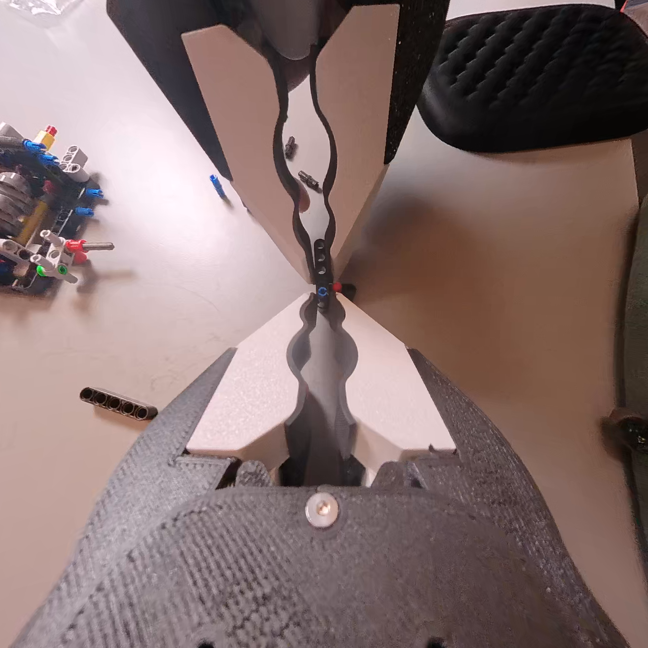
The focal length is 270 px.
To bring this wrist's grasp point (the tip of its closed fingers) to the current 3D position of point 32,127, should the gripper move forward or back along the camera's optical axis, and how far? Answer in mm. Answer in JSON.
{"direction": "forward", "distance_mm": 57}

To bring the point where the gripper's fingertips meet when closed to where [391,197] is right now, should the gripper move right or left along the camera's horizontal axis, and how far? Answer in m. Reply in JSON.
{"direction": "right", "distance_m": 0.047}

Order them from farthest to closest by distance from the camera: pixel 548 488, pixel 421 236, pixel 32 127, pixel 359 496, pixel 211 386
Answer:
pixel 32 127, pixel 421 236, pixel 548 488, pixel 211 386, pixel 359 496

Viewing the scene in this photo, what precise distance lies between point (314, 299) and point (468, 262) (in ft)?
0.356

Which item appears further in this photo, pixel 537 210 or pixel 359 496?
pixel 537 210

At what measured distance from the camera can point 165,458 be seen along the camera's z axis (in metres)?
0.062

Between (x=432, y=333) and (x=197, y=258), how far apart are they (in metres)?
0.153

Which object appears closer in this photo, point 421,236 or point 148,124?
point 421,236

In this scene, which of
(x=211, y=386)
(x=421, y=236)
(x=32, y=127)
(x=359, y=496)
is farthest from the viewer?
(x=32, y=127)

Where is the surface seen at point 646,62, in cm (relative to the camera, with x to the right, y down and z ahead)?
(23.2, -18.8, 19.6)

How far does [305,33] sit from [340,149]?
0.042 m

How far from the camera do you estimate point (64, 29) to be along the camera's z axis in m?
0.245

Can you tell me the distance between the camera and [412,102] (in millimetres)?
92

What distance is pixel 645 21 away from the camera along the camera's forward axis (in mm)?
1389

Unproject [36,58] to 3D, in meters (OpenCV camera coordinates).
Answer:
(-0.247, -0.228, 0.234)

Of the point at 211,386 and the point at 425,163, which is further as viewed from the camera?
the point at 425,163

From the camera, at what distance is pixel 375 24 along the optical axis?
3.11 inches

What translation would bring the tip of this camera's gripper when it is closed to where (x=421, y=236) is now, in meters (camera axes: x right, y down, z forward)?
(0.064, -0.043, 0.026)

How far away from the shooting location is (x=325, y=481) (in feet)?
0.447

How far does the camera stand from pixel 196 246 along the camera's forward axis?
0.583 feet

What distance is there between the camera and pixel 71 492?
0.444 feet

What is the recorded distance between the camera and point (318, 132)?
20.6cm

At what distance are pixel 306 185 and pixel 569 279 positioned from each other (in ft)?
0.591

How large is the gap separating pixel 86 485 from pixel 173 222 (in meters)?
0.158

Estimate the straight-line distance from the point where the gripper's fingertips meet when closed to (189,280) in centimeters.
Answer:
8.7

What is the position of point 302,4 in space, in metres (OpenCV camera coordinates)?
(-0.007, -0.104, 0.089)

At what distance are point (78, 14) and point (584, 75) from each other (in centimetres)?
43.0
